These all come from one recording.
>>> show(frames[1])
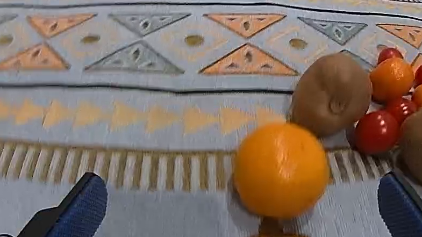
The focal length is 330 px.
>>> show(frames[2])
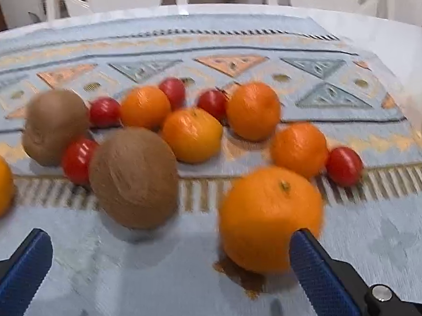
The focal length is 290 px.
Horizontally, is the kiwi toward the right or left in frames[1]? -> right
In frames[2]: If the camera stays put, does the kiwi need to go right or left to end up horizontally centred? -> right
